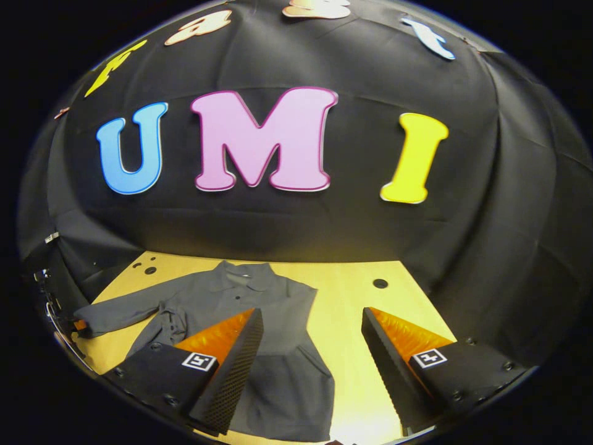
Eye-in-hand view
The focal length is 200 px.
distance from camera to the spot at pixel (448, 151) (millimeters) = 469
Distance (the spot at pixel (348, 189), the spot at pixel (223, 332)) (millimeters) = 511
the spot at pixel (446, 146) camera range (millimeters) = 461
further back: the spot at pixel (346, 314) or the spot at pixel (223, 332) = spot at pixel (346, 314)
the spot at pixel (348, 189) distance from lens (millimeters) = 540
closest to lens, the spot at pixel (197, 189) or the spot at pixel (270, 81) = spot at pixel (270, 81)
